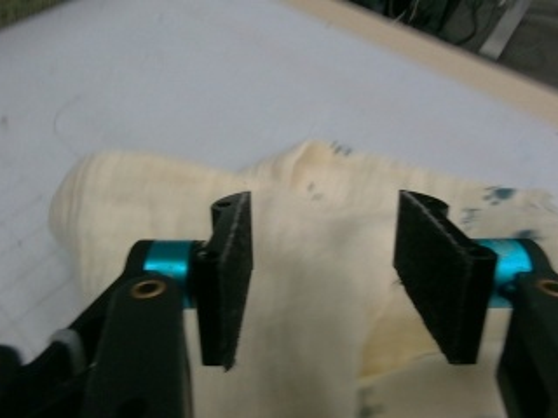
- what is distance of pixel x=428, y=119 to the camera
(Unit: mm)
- I'd say 262 mm.
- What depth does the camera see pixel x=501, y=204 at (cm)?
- Pixel x=501, y=204 sits about 21.9 cm away.
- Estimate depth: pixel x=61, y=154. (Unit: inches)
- The camera is 9.5 in from pixel x=61, y=154.
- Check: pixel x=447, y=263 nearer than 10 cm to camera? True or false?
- True
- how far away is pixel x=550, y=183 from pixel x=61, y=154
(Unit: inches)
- approx 12.0 in
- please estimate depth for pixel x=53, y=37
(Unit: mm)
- Roughly 315 mm from the viewpoint.
